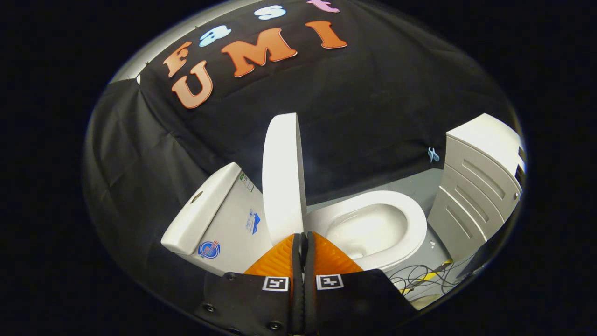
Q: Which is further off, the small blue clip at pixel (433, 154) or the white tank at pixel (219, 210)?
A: the small blue clip
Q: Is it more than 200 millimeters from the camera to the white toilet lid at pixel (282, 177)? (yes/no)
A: no
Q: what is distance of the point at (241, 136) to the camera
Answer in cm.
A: 93.0 centimeters
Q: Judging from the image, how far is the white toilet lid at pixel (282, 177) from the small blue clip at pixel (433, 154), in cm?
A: 140.6 centimeters
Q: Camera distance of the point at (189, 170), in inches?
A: 34.7 inches
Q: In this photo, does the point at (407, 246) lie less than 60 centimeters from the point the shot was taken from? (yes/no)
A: yes
